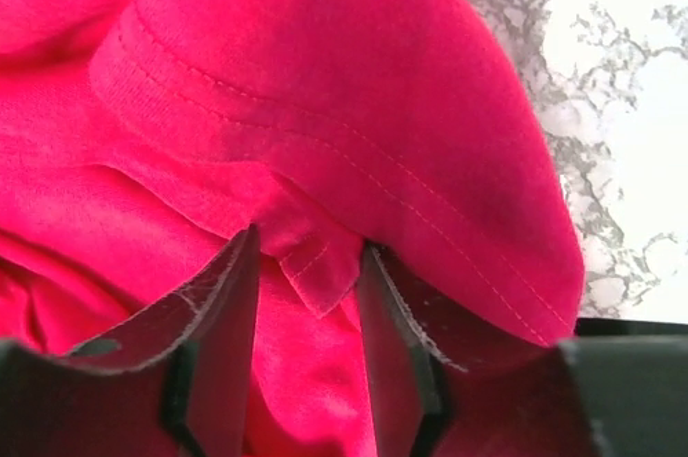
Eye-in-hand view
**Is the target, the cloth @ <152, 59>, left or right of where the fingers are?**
left

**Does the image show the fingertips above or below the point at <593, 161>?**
below

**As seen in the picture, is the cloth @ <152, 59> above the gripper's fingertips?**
yes

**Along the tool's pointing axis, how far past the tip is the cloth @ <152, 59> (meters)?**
0.009

